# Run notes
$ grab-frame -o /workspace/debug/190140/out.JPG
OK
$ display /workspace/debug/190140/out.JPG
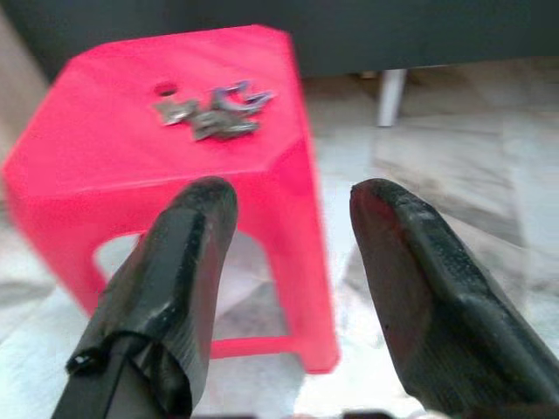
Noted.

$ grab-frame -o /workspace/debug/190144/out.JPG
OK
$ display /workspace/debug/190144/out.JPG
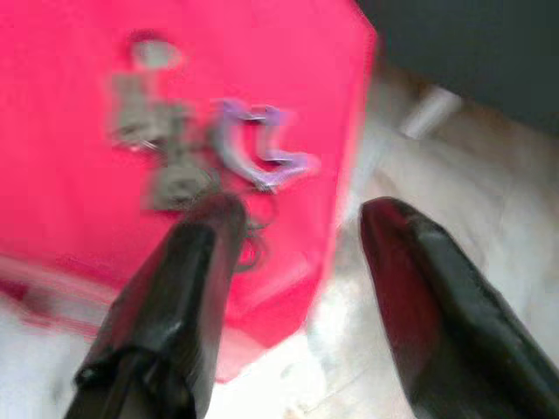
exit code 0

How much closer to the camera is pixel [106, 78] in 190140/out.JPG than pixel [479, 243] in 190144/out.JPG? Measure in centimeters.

38.2 centimeters

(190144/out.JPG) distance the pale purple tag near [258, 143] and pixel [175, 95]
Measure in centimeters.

~4.7 centimeters

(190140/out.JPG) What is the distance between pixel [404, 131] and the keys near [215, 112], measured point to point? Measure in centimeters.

~73.4 centimeters

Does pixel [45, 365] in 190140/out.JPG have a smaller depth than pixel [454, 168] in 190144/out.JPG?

yes

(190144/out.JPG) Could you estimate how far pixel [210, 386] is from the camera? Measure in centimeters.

~7.1 centimeters

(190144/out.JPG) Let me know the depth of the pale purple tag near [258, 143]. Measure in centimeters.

~17.9 centimeters

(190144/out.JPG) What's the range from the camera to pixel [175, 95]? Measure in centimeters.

~17.4 centimeters

